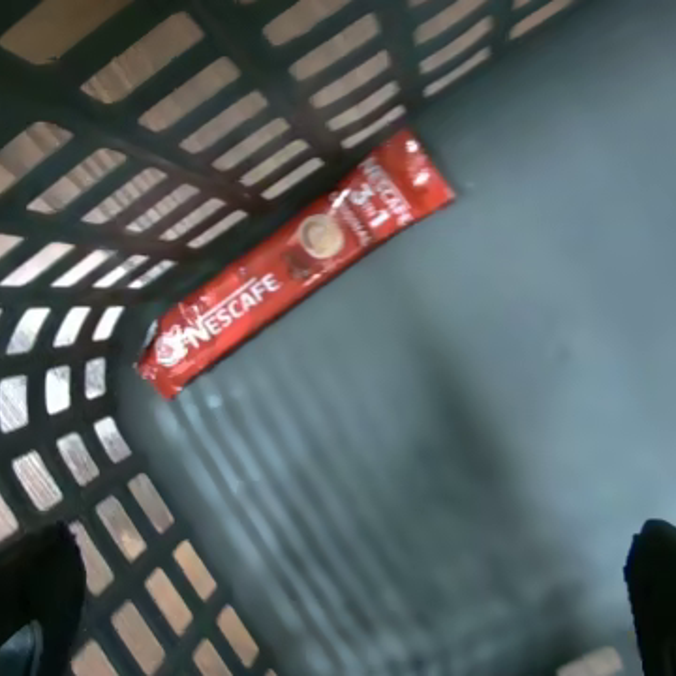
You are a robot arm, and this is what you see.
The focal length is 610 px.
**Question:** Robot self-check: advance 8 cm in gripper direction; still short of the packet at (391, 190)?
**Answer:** yes

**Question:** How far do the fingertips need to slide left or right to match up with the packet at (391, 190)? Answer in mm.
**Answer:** right by 14 mm

